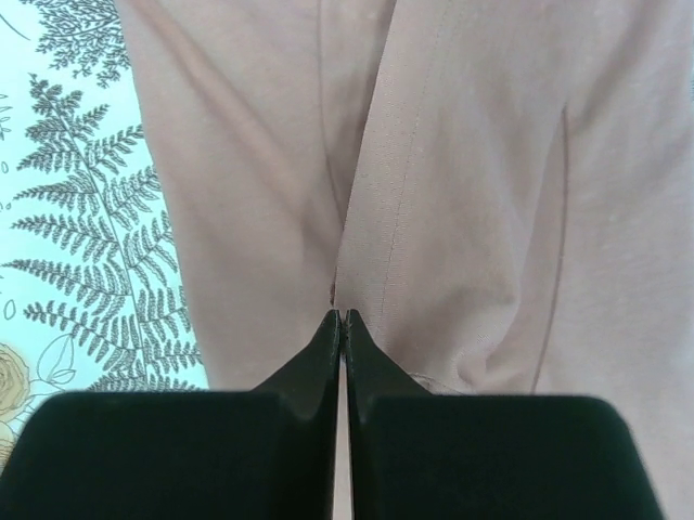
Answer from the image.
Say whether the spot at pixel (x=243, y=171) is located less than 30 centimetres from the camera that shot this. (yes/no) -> yes
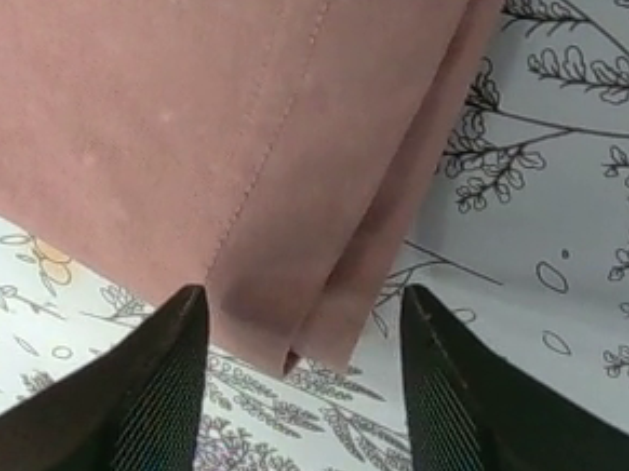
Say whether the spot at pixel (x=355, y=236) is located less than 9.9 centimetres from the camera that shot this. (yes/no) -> no
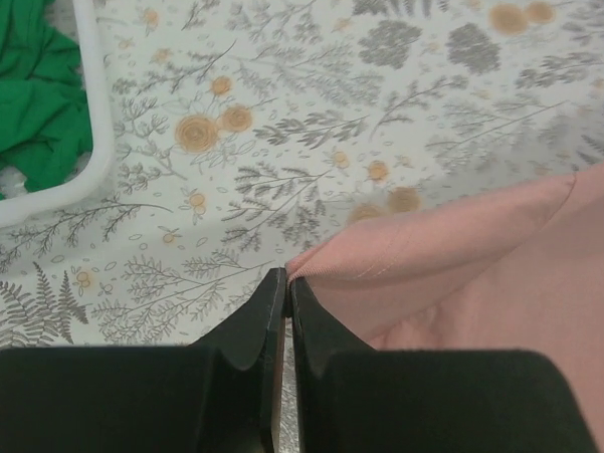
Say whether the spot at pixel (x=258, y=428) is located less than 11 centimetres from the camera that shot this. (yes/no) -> yes
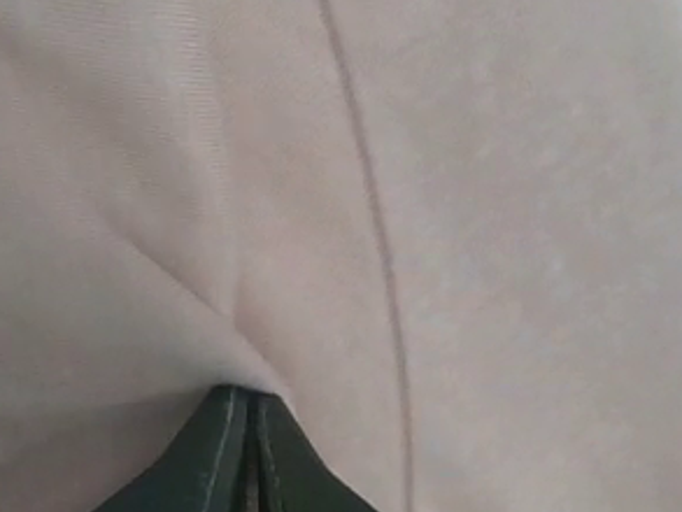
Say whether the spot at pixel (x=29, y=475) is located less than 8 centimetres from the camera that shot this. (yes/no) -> no
